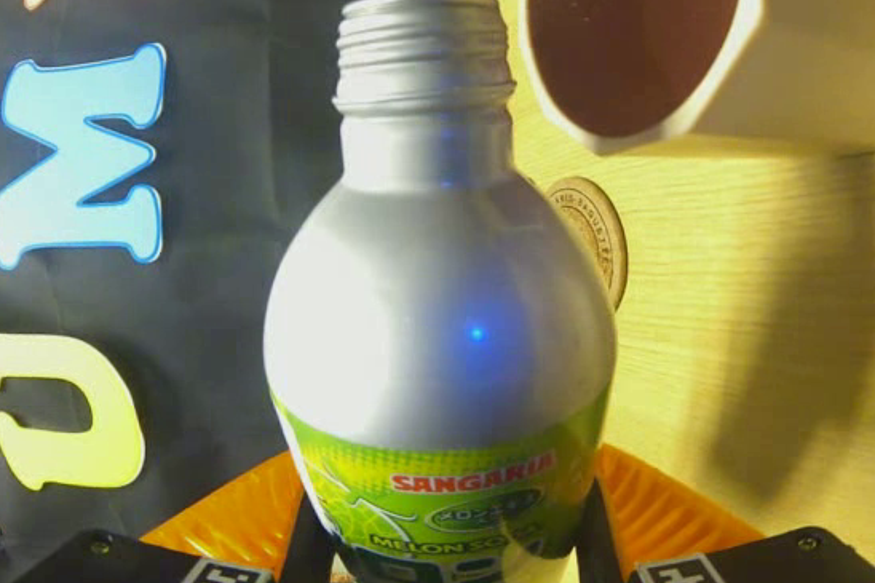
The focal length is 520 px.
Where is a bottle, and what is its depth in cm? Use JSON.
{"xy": [436, 320], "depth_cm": 7.2}
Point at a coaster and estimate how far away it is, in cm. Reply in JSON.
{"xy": [586, 208], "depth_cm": 29.8}
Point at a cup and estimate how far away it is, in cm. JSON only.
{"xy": [756, 59], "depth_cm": 7.1}
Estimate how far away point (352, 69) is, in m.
0.079
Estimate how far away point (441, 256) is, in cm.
7.5
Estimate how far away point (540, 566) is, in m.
0.099
